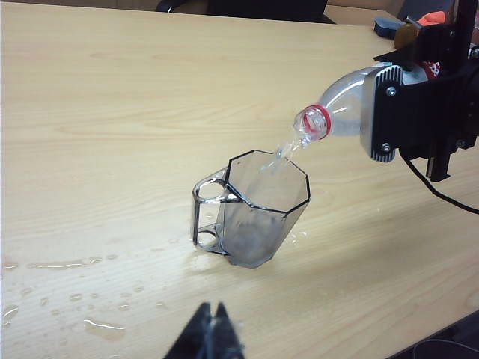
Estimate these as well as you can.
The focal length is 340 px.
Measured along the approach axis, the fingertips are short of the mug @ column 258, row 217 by 18 cm.
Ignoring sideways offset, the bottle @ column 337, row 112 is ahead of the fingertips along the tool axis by 23 cm.
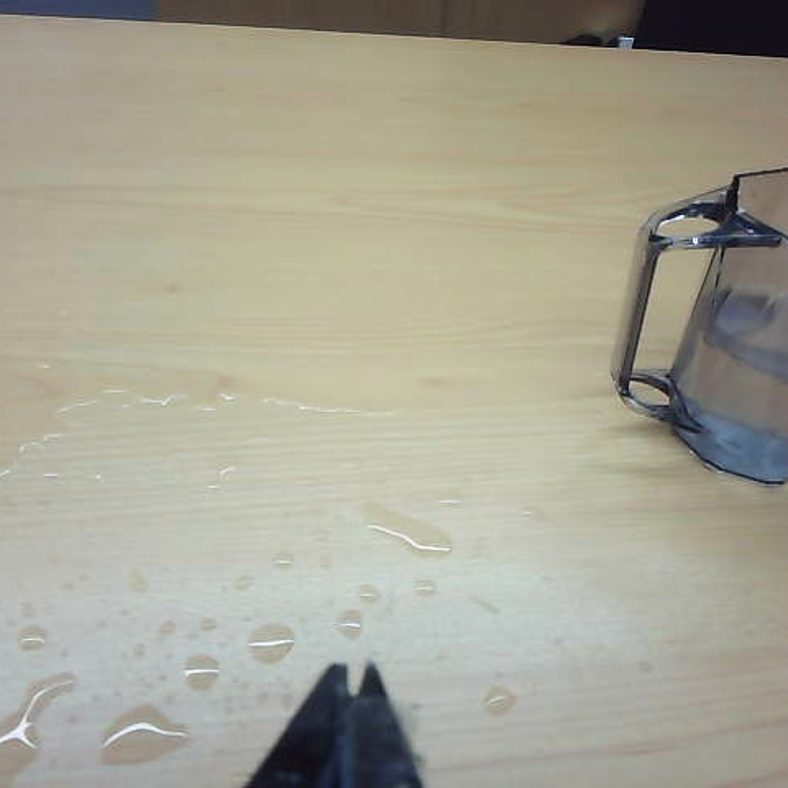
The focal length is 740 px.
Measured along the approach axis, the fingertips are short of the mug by 17 cm.
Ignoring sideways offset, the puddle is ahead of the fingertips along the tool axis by 12 cm.
